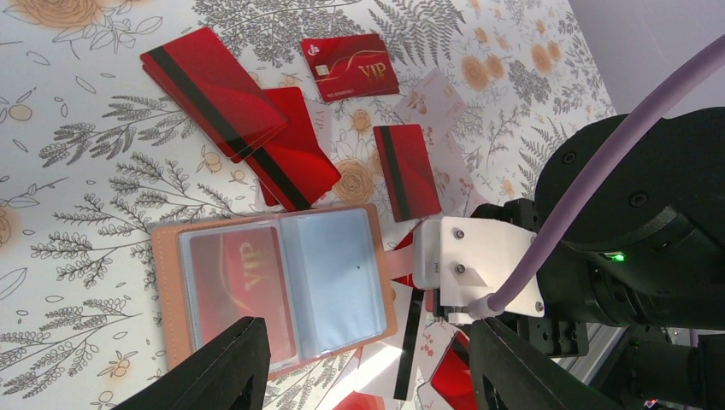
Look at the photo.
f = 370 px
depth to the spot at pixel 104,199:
8 inches
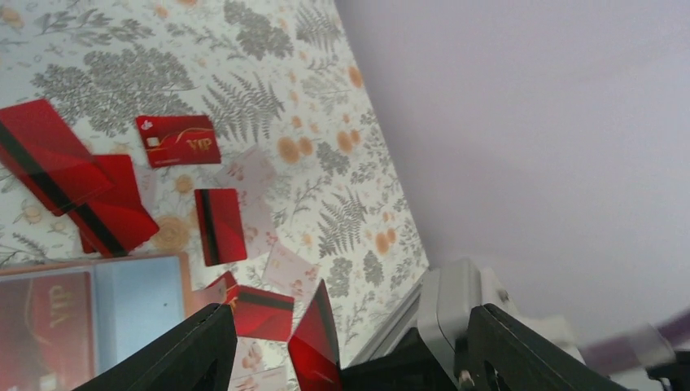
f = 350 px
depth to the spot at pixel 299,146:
21 inches
